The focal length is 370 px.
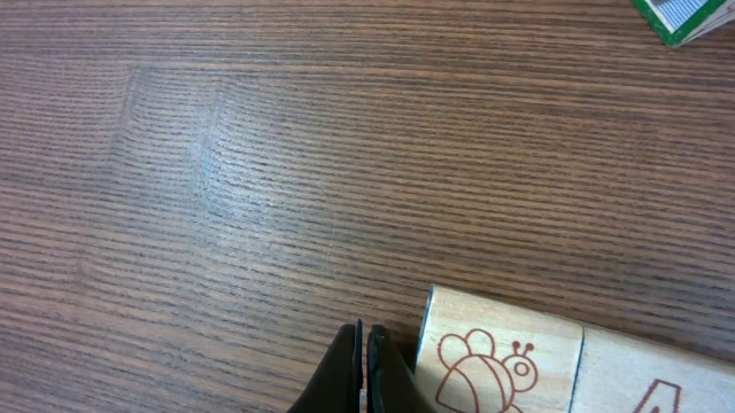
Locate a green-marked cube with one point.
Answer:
(688, 15)

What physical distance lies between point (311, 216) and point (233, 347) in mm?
47

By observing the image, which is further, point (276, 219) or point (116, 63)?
point (116, 63)

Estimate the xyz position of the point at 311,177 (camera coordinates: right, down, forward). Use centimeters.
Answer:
(-1.7, -0.9, 12.0)

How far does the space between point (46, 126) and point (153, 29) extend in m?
0.055

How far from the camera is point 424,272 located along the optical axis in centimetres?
10.9

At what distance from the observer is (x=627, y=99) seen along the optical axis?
10.7 centimetres

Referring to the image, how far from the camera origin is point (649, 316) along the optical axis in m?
0.097

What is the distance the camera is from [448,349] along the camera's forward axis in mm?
82

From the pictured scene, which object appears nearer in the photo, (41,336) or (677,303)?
(677,303)

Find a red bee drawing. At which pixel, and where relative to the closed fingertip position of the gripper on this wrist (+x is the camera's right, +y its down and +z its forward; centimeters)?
(494, 363), offset (2.8, -0.1, -1.6)

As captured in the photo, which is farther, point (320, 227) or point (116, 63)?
point (116, 63)

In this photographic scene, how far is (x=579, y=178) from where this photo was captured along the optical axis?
0.347ft

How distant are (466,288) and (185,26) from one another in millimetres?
136

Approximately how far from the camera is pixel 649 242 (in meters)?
0.100

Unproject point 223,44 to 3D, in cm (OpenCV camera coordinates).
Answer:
(-5.1, -5.9, 13.5)

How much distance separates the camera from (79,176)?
0.135 m

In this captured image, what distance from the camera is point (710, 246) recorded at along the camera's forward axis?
9.8 cm

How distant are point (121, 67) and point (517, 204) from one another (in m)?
0.150
